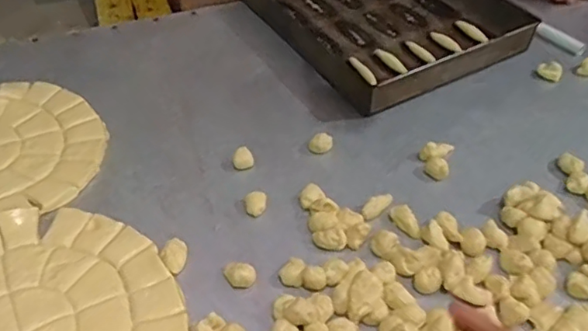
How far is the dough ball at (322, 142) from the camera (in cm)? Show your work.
Edges: (308, 144), (333, 144)
True span ≈ 3.5 cm
Span in pixels = 333 - 308 = 25 px
Focal length ≈ 560 px
Distance from the camera = focal length · true span / span in pixels = 560 · 3.5 / 25 = 78.4 cm
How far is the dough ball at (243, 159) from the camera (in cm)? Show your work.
Edges: (243, 146), (243, 170)
True span ≈ 3.2 cm
Span in pixels = 170 - 146 = 24 px
Distance from the camera = focal length · true span / span in pixels = 560 · 3.2 / 24 = 74.7 cm
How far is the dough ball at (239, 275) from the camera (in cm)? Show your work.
Edges: (223, 273), (256, 273)
True span ≈ 3.7 cm
Span in pixels = 256 - 223 = 33 px
Distance from the camera = focal length · true span / span in pixels = 560 · 3.7 / 33 = 62.8 cm
